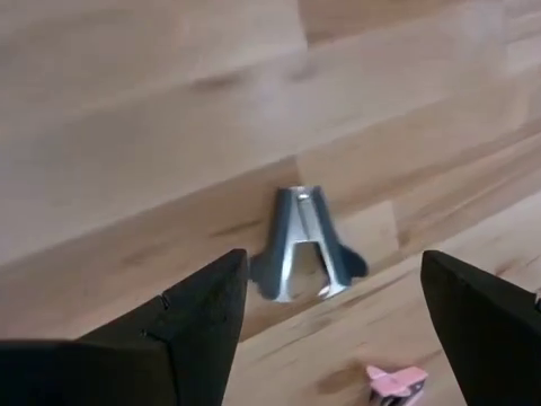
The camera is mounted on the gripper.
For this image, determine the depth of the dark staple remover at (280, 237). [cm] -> 16
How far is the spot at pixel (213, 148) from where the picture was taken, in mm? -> 161
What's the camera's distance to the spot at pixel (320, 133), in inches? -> 7
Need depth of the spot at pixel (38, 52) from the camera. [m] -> 0.13
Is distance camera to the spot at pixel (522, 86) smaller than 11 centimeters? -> no
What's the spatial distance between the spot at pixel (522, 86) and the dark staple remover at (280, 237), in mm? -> 173
